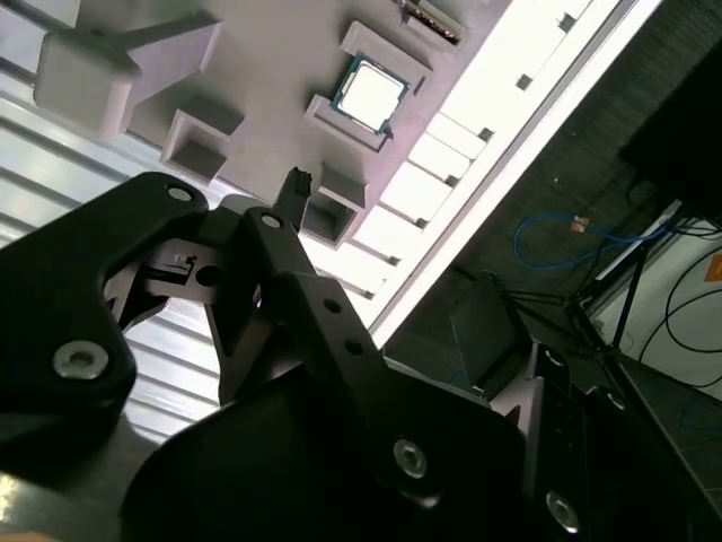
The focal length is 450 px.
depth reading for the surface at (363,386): 7.2 cm
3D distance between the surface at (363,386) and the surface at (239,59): 26.4 cm
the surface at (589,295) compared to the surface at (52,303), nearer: the surface at (52,303)
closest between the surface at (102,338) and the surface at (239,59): the surface at (102,338)
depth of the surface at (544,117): 30.1 cm
